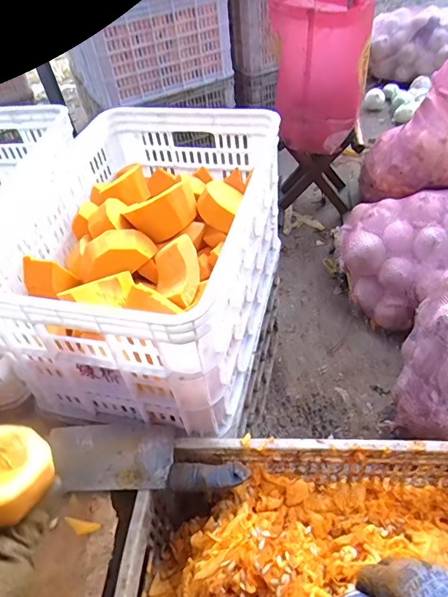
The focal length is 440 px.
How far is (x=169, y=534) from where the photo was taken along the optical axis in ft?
2.287

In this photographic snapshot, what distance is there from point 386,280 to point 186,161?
0.555 metres

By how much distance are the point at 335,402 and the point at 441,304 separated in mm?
322

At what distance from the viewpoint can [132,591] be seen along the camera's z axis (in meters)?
0.543

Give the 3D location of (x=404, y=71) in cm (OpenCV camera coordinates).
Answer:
(93.6, -116.9, 228.2)

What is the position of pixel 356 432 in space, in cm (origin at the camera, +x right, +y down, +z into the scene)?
(28.5, 29.0, 94.9)

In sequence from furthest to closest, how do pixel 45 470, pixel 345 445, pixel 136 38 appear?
pixel 136 38 > pixel 345 445 > pixel 45 470

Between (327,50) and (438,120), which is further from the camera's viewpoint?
(438,120)

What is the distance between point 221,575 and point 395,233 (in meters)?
0.874

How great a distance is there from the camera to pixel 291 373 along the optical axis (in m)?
1.061

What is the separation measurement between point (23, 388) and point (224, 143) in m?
0.573

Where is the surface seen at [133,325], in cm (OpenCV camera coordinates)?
(-10.0, 3.0, 49.4)

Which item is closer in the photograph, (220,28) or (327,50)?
(327,50)

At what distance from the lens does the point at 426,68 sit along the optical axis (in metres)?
2.204

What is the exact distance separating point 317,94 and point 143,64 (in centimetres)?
70.1

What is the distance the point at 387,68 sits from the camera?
2332mm

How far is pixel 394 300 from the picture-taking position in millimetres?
1078

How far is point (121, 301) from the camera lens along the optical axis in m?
0.643

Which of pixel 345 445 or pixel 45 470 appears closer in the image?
pixel 45 470

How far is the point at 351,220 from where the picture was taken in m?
1.217

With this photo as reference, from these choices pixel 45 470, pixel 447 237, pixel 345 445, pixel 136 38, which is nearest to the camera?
pixel 45 470

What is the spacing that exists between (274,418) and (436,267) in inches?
20.31

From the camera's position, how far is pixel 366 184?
1.413 m
